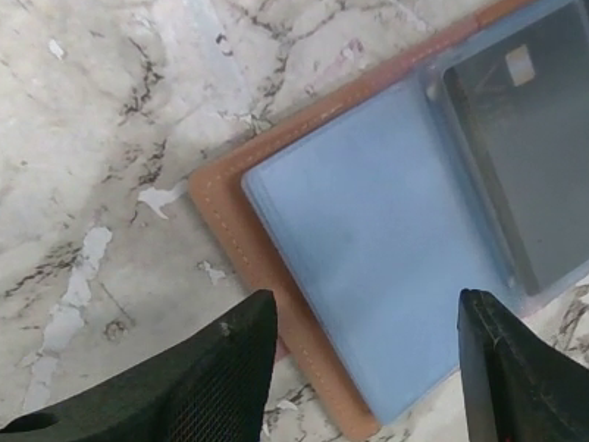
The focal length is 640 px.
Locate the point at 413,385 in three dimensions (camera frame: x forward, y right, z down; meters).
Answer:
(0.206, 0.039, 0.054)

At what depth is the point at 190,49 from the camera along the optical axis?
0.572 ft

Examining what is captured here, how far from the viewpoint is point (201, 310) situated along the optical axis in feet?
0.62

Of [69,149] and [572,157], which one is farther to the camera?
[572,157]

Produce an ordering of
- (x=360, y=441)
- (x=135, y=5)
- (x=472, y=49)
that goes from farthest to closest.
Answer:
(x=360, y=441) → (x=472, y=49) → (x=135, y=5)

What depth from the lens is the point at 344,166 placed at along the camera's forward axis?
181mm

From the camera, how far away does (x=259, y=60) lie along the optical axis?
180 mm

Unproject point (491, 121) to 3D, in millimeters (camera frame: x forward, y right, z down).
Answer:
(194, 62, -31)

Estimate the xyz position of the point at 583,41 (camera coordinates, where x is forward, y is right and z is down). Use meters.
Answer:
(0.197, 0.095, -0.059)

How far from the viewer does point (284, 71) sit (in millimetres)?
182

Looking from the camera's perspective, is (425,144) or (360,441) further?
(360,441)

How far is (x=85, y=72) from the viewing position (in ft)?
0.55

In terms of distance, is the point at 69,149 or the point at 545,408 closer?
the point at 545,408

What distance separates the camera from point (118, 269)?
0.18 metres

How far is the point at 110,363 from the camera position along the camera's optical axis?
186 mm

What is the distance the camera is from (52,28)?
16.5cm

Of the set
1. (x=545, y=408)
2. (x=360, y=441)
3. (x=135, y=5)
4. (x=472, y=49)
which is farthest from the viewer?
(x=360, y=441)

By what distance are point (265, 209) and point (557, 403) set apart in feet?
0.36

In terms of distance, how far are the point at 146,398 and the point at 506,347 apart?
5.5cm

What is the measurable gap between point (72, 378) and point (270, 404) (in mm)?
58

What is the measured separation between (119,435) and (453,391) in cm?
17.3

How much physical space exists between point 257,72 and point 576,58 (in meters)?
0.10

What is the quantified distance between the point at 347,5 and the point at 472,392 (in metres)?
0.12
